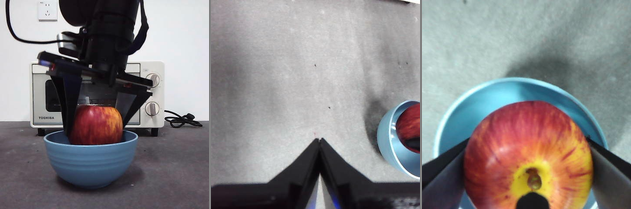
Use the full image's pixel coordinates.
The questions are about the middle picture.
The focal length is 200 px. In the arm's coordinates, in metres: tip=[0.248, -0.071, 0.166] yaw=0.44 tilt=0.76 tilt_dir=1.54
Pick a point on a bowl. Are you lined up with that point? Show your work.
Bowl: at (390, 144)
Going straight down, the gripper lands at: (272, 159)
Error right in the image ≈ 0.163 m
Error up in the image ≈ 0.023 m
Image right, in the arm's axes = (cos(yaw), sin(yaw)) = (cos(0.44), sin(0.44)) = (0.905, 0.426)
Image up, in the arm's axes = (-sin(yaw), cos(yaw)) = (-0.426, 0.905)
Move = error right × image right + error up × image up = 0.163 × (0.905, 0.426) + 0.023 × (-0.426, 0.905) = (0.138, 0.090) m
Goal = tip + move = (0.248, -0.071) + (0.138, 0.090) = (0.386, 0.019) m
Length of the move = √(0.138² + 0.090²) = 0.165 m
Lined up (within 0.02 m)? 0.165 ≥ 0.02, so no
